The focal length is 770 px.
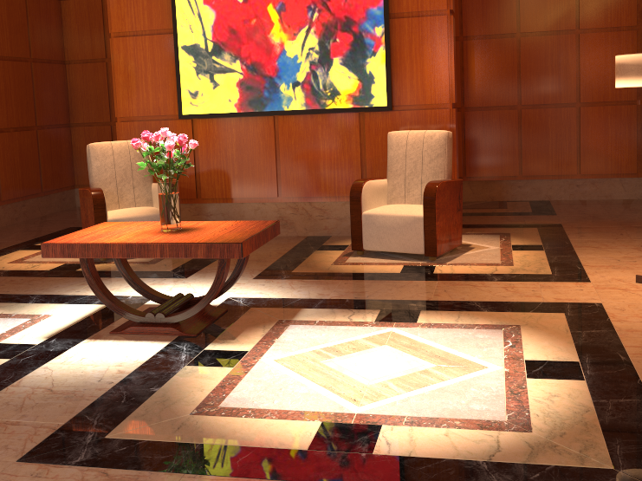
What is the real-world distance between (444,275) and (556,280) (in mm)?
751

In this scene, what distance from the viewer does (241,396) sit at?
132 inches

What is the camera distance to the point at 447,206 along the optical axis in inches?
232

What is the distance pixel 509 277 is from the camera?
5220 millimetres

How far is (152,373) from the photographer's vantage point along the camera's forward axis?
369 centimetres

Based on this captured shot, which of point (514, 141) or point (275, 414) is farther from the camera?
point (514, 141)

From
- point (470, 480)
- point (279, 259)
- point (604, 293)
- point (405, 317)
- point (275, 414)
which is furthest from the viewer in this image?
point (279, 259)

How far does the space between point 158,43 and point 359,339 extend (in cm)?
420

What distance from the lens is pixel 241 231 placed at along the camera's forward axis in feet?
14.1

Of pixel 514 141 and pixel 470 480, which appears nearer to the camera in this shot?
pixel 470 480

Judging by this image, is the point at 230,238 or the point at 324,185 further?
the point at 324,185

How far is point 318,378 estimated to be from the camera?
139 inches

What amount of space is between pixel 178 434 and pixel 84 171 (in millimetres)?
7516

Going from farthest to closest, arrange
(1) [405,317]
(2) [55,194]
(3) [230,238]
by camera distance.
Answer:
1. (2) [55,194]
2. (1) [405,317]
3. (3) [230,238]

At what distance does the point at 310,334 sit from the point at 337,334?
144 mm

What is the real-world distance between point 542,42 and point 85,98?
564cm

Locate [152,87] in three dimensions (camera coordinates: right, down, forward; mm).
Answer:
(-1598, -1448, 7166)

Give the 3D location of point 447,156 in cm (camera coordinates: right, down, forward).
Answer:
(101, -67, 610)

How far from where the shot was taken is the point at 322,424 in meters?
3.04

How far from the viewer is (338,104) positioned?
675 centimetres

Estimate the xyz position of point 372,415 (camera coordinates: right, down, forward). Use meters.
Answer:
(0.20, 0.69, 3.10)

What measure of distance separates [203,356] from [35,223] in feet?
18.3

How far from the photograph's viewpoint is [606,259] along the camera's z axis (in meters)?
5.64
